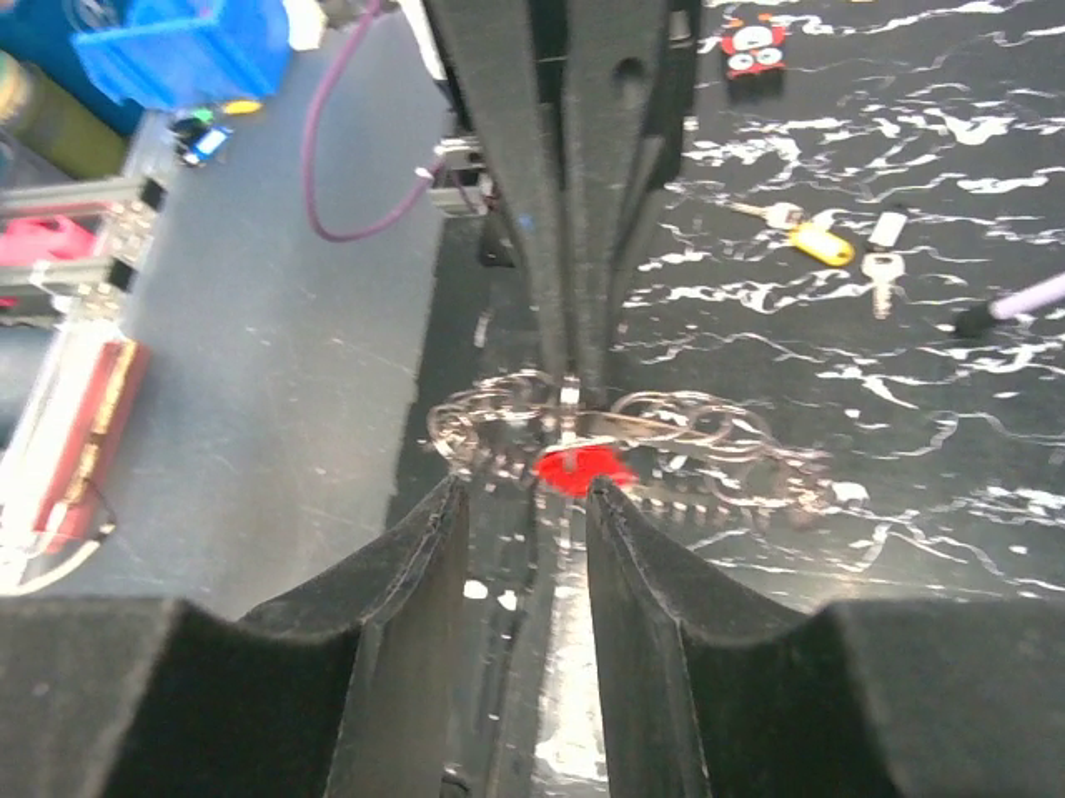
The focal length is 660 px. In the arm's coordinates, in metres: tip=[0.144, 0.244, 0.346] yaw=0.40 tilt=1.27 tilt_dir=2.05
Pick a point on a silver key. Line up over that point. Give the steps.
Silver key: pixel (882, 266)
Where the gripper would land: (659, 617)
Gap right in the image ≈ 0.184 m
Gap up in the image ≈ 0.246 m
Image right, in the arm's axes = (cos(yaw), sin(yaw)) = (cos(0.40), sin(0.40)) = (0.921, 0.389)
Image up, in the arm's axes = (-sin(yaw), cos(yaw)) = (-0.389, 0.921)
Move = gap right · image right + gap up · image up = 0.184 · (0.921, 0.389) + 0.246 · (-0.389, 0.921) = (0.074, 0.298) m
Goal = tip + move = (0.144, 0.244) + (0.074, 0.298) = (0.218, 0.542) m
Distance to move = √(0.074² + 0.298²) = 0.307 m
Lined up to begin with (within 0.02 m)? 0.307 ≥ 0.02, so no
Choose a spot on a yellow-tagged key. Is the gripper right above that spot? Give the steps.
Yellow-tagged key: pixel (822, 245)
Where the gripper would land: (659, 617)
Gap right in the image ≈ 0.145 m
Gap up in the image ≈ 0.270 m
Image right, in the arm's axes = (cos(yaw), sin(yaw)) = (cos(0.40), sin(0.40)) = (0.921, 0.389)
Image up, in the arm's axes = (-sin(yaw), cos(yaw)) = (-0.389, 0.921)
Move = gap right · image right + gap up · image up = 0.145 · (0.921, 0.389) + 0.270 · (-0.389, 0.921) = (0.029, 0.305) m
Goal = tip + move = (0.144, 0.244) + (0.029, 0.305) = (0.173, 0.549) m
Distance to move = √(0.029² + 0.305²) = 0.306 m
Lined up (within 0.02 m)? 0.306 ≥ 0.02, so no
